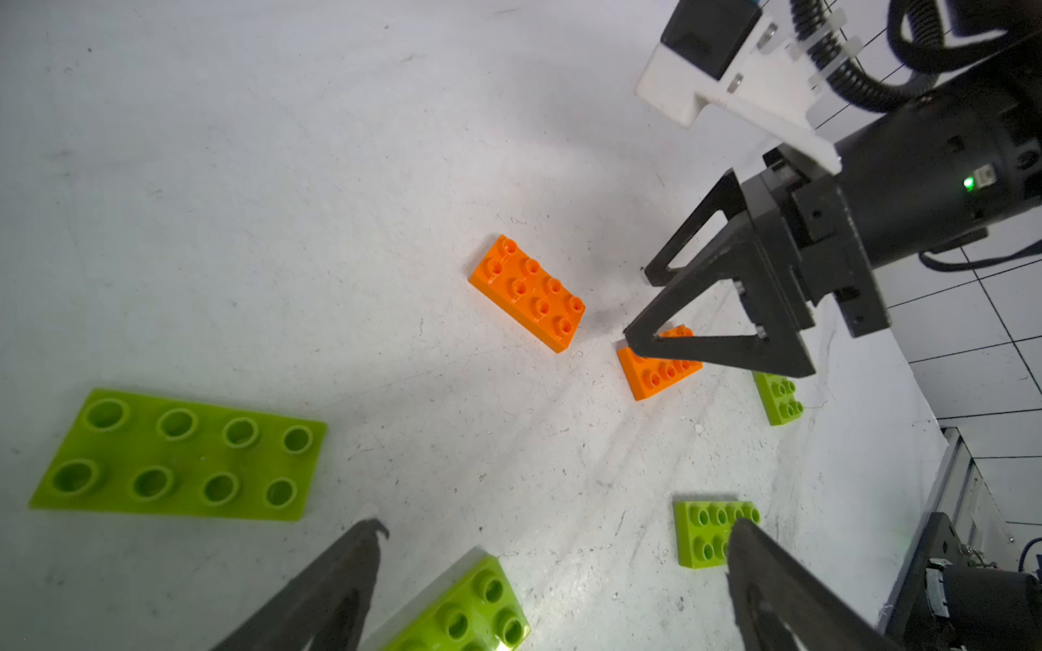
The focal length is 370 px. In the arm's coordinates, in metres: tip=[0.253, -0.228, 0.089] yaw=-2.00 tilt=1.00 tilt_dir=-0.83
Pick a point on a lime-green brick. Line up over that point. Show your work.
Lime-green brick: at (468, 609)
Spot straight below the gripper: (445, 519)
Offset right in the picture ≈ 0.008 m
Offset up in the picture ≈ -0.028 m
Picture right, in the arm's axes = (cos(yaw), sin(yaw)) = (cos(-2.00), sin(-2.00)) = (-0.416, -0.909)
Picture up, in the arm's axes = (-sin(yaw), cos(yaw)) = (0.909, -0.416)
Move = offset right · picture right + offset up · picture up = 0.008 · (-0.416, -0.909) + (-0.028) · (0.909, -0.416) = (-0.029, 0.004) m
Goal = tip + move = (0.253, -0.228) + (-0.029, 0.004) = (0.224, -0.224) m
Length of the move = √((-0.029)² + 0.004²) = 0.029 m
Lined up before moving (within 0.02 m)? 0.029 ≥ 0.02, so no
